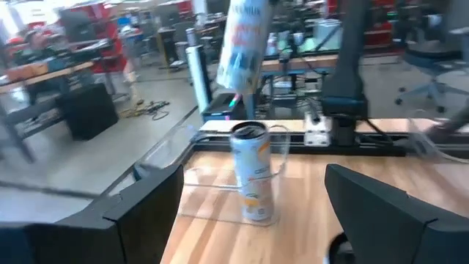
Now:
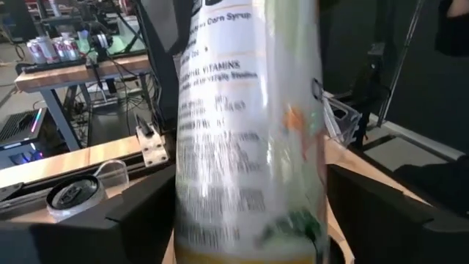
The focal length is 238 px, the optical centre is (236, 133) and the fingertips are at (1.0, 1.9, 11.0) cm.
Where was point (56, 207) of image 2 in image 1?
[235, 136]
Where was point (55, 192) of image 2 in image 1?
[237, 128]
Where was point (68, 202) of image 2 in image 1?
[243, 135]
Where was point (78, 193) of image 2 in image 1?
[250, 132]
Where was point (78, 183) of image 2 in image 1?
[252, 126]
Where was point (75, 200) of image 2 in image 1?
[247, 135]
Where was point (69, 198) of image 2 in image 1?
[244, 133]
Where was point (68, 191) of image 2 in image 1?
[245, 129]
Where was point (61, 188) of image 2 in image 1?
[241, 127]
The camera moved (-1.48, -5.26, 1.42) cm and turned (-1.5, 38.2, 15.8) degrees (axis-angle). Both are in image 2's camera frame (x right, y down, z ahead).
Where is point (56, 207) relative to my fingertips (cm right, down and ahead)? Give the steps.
Same point in image 1: (235, 136)
Lens distortion: small
Corrected for the turn = (235, 136) rotated by (1.5, -38.2, -15.8) degrees = (50, 156)
Parallax in y = 156 − 207 = -51 px
Pixels from centre = 156 − 133 = 23 px
Depth = (focal length × move down − pixels from centre × move ahead) / parallax = (238 × (-5.26) − 23 × 1.42) / (-51) = (-1251.88 − 32.66) / (-51) = -1284.54 / (-51) = 25.2 cm
Right of the camera ≈ -19.3 cm
Down from the camera ≈ 7.9 cm
From the fingertips = (right, down, depth) − fingertips = (-19.3, 7.9, 25.2) − (1.0, 1.9, 11.0) = (-20.3, 6.0, 14.2) cm
Between the fingers? no
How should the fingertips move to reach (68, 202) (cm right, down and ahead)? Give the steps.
Same point in image 1: (243, 135)
Lens distortion: small
Corrected for the turn = (243, 135) rotated by (1.5, -38.2, -15.8) degrees = (62, 152)
Parallax in y = 152 − 202 = -50 px
Pixels from centre = 152 − 133 = 19 px
Depth = (focal length × move down − pixels from centre × move ahead) / parallax = (238 × (-5.26) − 19 × 1.42) / (-50) = (-1251.88 − 26.98) / (-50) = -1278.86 / (-50) = 25.6 cm
Right of the camera ≈ -18.3 cm
Down from the camera ≈ 7.4 cm
From the fingertips = (right, down, depth) − fingertips = (-18.3, 7.4, 25.6) − (1.0, 1.9, 11.0) = (-19.3, 5.5, 14.6) cm
Between the fingers? no
